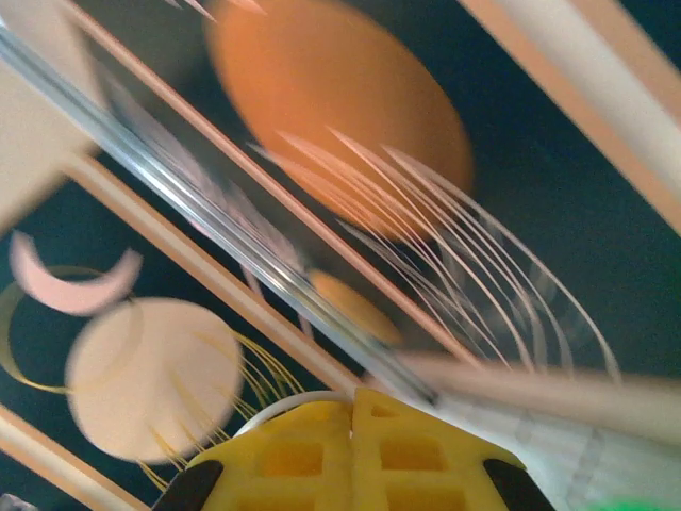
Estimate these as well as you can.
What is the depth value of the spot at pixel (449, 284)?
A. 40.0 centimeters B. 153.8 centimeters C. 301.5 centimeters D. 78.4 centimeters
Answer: A
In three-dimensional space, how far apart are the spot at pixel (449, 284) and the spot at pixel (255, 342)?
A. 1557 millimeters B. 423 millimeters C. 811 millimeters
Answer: B
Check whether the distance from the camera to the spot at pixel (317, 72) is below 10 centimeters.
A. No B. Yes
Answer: A
